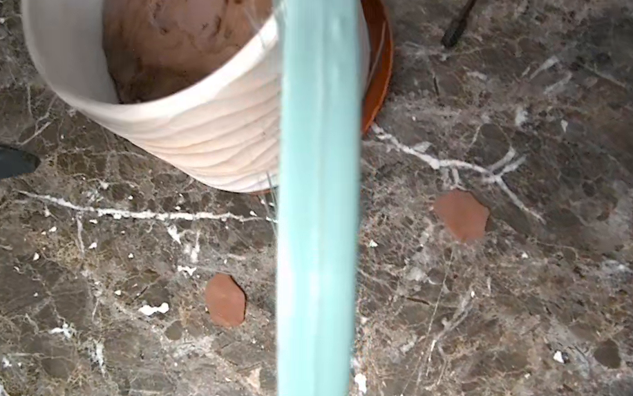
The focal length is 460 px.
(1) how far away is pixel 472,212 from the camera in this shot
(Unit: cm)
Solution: 35.6 cm
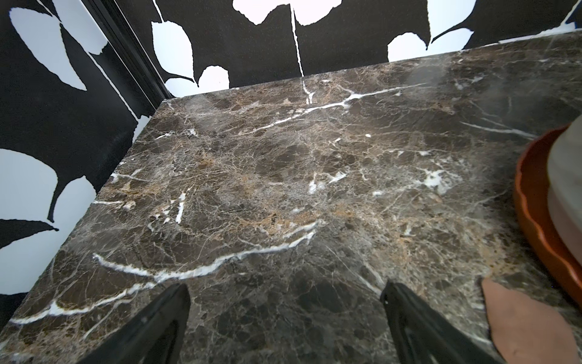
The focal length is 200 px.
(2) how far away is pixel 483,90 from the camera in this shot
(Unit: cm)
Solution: 26.6 cm
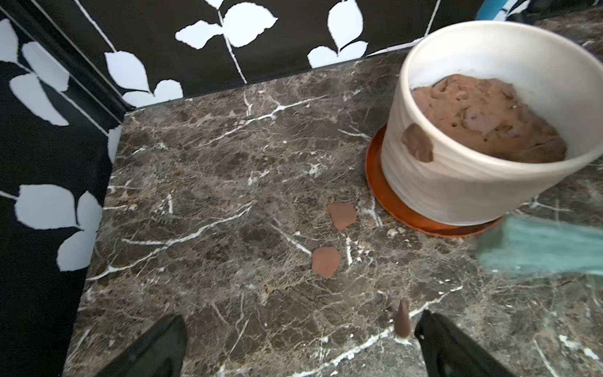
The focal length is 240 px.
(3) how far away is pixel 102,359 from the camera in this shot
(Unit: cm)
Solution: 34.0 cm
